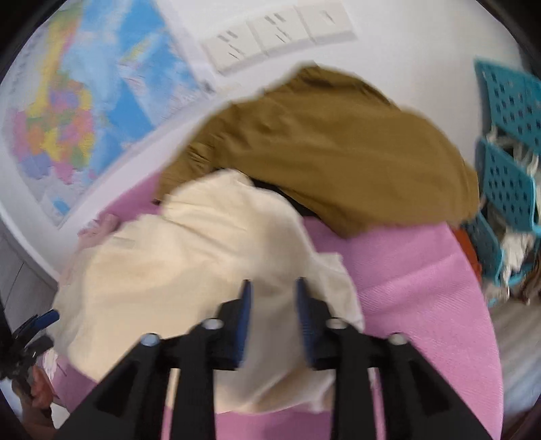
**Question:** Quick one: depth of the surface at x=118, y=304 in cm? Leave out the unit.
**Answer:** 14.9

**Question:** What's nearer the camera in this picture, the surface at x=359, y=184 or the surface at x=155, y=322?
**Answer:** surface at x=155, y=322

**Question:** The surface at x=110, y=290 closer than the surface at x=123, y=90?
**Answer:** yes

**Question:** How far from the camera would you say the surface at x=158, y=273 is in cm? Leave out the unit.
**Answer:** 15.4

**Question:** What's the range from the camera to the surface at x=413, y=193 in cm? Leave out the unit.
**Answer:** 15.0

